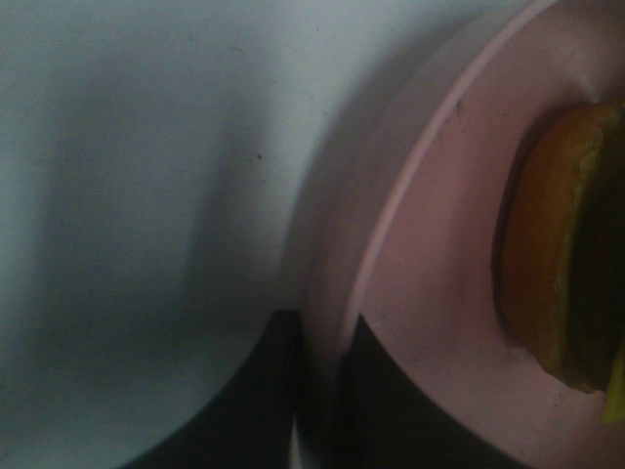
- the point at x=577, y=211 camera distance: 13.8 centimeters
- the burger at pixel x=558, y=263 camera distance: 13.8 centimeters
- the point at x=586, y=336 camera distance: 13.6 centimeters
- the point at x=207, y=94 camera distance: 12.2 centimeters
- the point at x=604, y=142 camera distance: 13.9 centimeters
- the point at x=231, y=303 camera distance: 13.0 centimeters
